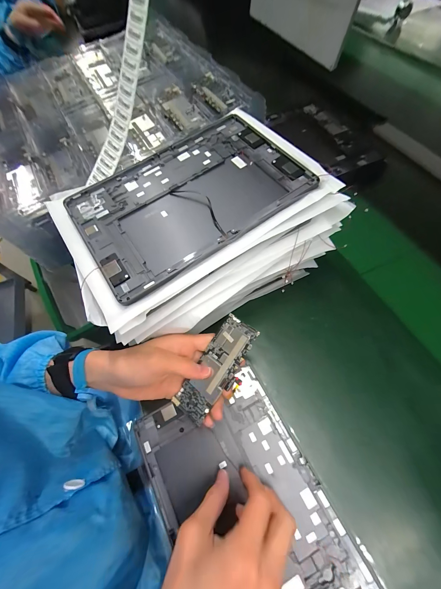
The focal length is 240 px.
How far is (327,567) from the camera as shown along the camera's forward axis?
0.23 meters

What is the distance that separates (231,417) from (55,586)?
193 mm

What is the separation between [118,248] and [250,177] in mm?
177

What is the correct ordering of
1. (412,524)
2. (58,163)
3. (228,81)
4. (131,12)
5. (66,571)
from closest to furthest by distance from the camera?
(66,571) → (131,12) → (412,524) → (58,163) → (228,81)

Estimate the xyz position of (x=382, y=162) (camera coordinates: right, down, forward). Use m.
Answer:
(0.330, -0.268, 0.491)

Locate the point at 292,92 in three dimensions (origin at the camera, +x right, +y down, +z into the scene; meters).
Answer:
(0.248, -0.693, 0.829)

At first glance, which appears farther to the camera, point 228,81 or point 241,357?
point 228,81

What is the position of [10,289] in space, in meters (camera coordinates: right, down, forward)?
(-1.007, -0.022, 1.119)

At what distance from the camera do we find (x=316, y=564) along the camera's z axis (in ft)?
0.75

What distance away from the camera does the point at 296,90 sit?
2.686 feet

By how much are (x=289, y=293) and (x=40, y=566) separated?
38.4 centimetres

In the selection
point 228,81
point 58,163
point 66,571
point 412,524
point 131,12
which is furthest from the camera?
point 228,81

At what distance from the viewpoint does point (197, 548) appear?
0.19m

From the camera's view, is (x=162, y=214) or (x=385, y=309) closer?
(x=162, y=214)

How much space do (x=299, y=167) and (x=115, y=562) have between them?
0.46 m

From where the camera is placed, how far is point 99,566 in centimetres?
20.6

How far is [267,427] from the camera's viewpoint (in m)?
0.28

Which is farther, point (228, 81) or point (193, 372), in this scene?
point (228, 81)

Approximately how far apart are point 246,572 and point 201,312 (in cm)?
20.4

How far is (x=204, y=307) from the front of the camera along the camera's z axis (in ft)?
0.84

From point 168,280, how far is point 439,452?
36.2 centimetres

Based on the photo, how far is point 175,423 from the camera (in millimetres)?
292

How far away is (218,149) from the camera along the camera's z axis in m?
0.31
